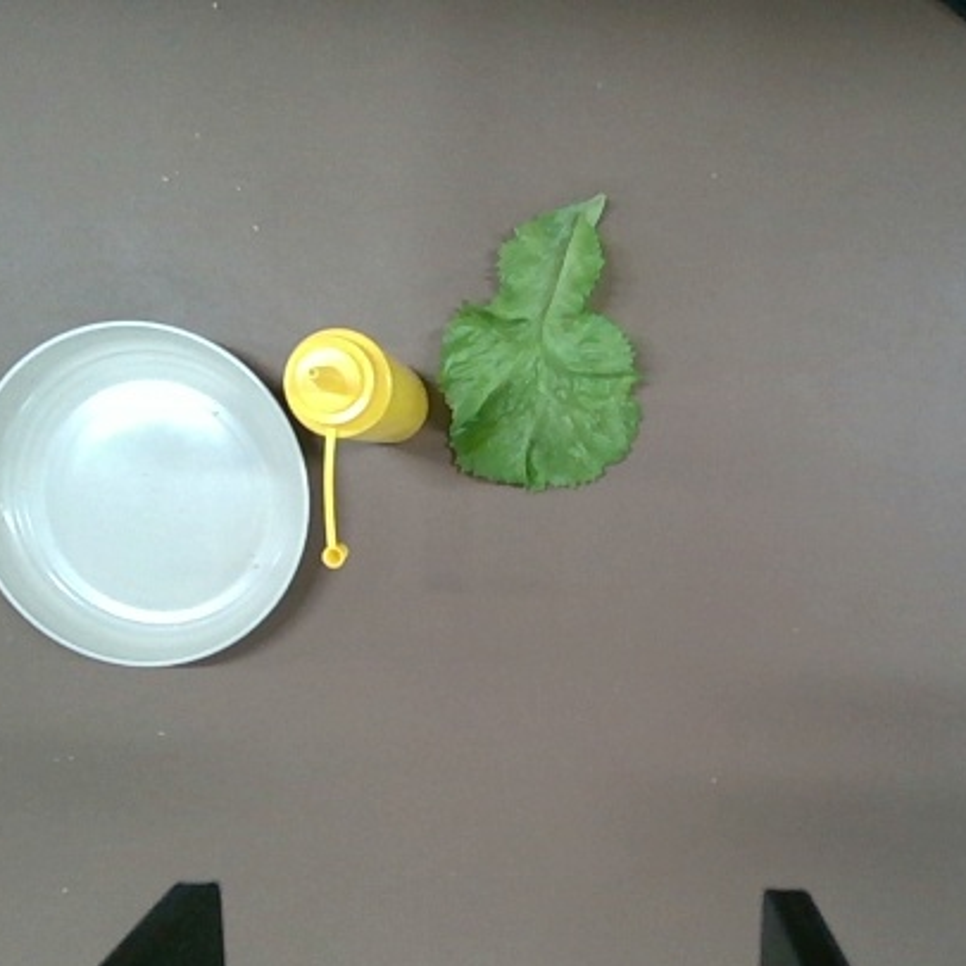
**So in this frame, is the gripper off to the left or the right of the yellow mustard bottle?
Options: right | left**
right

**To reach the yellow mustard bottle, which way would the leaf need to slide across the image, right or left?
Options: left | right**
left

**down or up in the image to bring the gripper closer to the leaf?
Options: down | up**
up

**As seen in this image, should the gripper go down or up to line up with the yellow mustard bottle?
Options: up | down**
up

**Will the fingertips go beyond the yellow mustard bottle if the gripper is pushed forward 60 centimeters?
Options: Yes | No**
Yes

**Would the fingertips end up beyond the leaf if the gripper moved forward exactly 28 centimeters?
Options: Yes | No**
No

